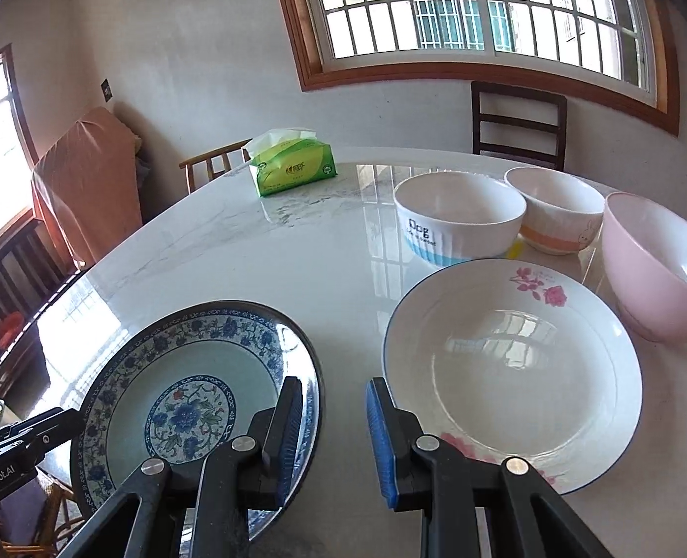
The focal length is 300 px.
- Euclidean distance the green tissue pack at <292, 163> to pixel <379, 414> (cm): 44.2
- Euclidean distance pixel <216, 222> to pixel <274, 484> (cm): 43.9
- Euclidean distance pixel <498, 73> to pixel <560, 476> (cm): 111.2
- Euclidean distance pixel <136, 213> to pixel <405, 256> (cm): 216.5
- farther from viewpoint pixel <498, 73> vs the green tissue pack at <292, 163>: pixel <498, 73>
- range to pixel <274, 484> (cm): 6.1
